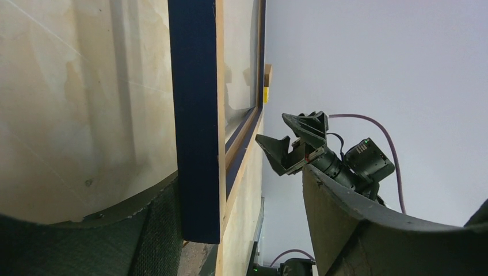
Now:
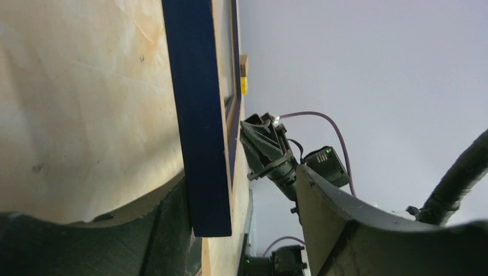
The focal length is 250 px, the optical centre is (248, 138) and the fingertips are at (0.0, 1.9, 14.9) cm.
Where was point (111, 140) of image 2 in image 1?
[150, 153]
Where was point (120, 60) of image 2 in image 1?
[163, 76]
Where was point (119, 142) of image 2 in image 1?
[156, 155]
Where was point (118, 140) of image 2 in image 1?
[155, 153]
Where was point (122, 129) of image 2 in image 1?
[159, 142]
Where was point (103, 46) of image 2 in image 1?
[150, 64]
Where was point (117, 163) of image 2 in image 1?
[152, 174]
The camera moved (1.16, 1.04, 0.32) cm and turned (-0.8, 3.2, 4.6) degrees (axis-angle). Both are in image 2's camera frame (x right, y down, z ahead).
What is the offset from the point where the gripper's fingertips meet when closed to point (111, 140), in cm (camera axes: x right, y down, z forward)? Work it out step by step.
Match in image 1: (150, 153)
Lens distortion: small
With the camera's turn undone = (150, 153) rotated by (0.8, -3.2, -4.6) degrees = (135, 158)
Disparity in x = 135 - 111 = 24 px
Pixels from centre = 135 - 248 = -113 px
Depth = (focal length · move right - pixels from centre · move ahead) / disparity = (250 · 1.16 - (-113) · 0.32) / 24 = (290 - (-36.16)) / 24 = 326.16 / 24 = 13.6 cm
Right of the camera = (x - centre x) · depth / focal length = (111 - 248) · 13.6 / 250 = -7.5 cm
Down from the camera = (y - centre y) · depth / focal length = (140 - 138) · 13.6 / 250 = 0.1 cm
Offset = (right, down, depth) - fingertips = (-7.5, 0.1, 13.6) - (0.0, 1.9, 14.9) = (-7.5, -1.8, -1.3) cm
Would the fingertips close on that exact spot? no
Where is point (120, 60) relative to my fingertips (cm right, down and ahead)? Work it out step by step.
Match in image 1: (163, 76)
Lens distortion: small
With the camera's turn undone = (163, 76) rotated by (0.8, -3.2, -4.6) degrees = (142, 79)
Disparity in x = 142 - 120 = 22 px
Pixels from centre = 142 - 248 = -106 px
Depth = (focal length · move right - pixels from centre · move ahead) / disparity = (250 · 1.16 - (-106) · 0.32) / 22 = (290 - (-33.92)) / 22 = 323.92 / 22 = 14.7 cm
Right of the camera = (x - centre x) · depth / focal length = (120 - 248) · 14.7 / 250 = -7.5 cm
Down from the camera = (y - centre y) · depth / focal length = (60 - 138) · 14.7 / 250 = -4.6 cm
Offset = (right, down, depth) - fingertips = (-7.5, -4.6, 14.7) - (0.0, 1.9, 14.9) = (-7.5, -6.5, -0.2) cm
Would the fingertips close on that exact spot? no
